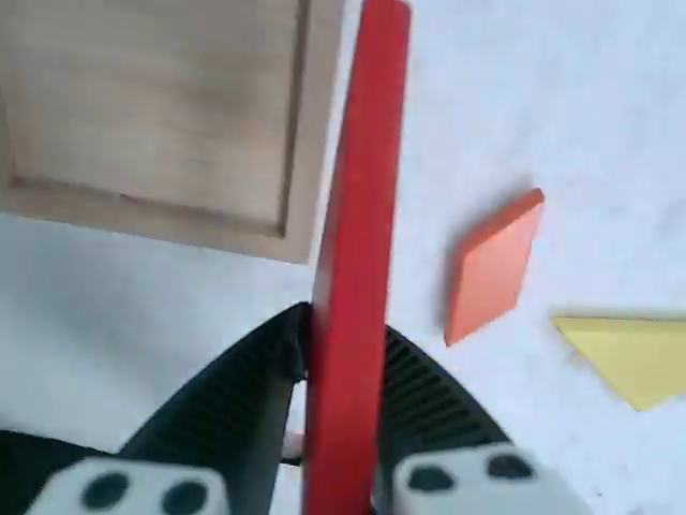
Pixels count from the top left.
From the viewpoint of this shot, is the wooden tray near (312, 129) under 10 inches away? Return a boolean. True
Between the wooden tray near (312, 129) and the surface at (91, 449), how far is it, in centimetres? Straight line: 24.3 centimetres.
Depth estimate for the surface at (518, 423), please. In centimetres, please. Close to 25.0 centimetres.
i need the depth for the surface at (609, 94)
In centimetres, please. Close to 16.1 centimetres.
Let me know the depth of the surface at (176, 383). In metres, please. Estimated at 0.254 metres.
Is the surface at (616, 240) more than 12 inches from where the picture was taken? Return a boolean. False
